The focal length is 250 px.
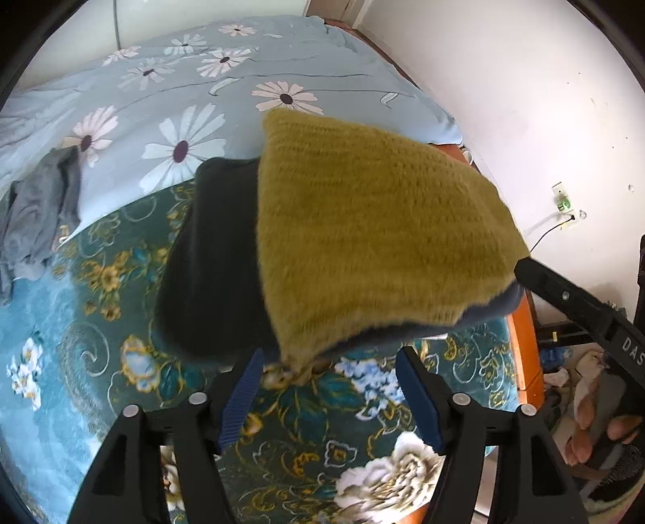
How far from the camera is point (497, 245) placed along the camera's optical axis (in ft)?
0.641

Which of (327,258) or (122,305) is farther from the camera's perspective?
(122,305)

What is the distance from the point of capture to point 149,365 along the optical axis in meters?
0.295

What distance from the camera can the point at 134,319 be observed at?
30.4 centimetres

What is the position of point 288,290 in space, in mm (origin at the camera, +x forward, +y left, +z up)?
(157, 23, -9)

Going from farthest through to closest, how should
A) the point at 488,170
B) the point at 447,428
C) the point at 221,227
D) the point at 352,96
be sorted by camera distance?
1. the point at 488,170
2. the point at 352,96
3. the point at 221,227
4. the point at 447,428

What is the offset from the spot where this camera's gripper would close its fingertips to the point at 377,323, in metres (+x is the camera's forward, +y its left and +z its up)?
(0.031, -0.036, 0.003)

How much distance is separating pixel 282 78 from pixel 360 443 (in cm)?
71.0

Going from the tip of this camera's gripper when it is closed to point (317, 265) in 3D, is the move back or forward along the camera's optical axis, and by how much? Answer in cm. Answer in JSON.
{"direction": "forward", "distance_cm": 3.7}

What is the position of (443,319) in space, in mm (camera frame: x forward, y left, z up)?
(185, -98, -35)

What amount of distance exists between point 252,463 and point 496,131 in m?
1.468

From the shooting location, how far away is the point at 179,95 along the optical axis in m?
0.334

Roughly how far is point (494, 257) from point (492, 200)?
82 mm

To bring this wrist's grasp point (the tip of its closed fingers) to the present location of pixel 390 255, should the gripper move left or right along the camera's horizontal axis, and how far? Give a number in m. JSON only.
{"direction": "right", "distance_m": 0.051}

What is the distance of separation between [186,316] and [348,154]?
0.197 metres

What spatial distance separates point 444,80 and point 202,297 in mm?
1473

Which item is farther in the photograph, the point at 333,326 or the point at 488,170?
the point at 488,170

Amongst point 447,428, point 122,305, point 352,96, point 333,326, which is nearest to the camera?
point 447,428

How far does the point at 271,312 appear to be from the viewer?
159 millimetres

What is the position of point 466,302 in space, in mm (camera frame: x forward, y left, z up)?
(187, -122, -22)

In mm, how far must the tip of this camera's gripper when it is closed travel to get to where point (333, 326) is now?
21

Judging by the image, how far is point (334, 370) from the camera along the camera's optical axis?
0.367m

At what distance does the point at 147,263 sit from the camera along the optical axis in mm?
329

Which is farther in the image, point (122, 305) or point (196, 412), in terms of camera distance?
point (122, 305)

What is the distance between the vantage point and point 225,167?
0.801 feet

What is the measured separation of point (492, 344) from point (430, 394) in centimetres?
50.2

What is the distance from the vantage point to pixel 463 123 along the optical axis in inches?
37.36
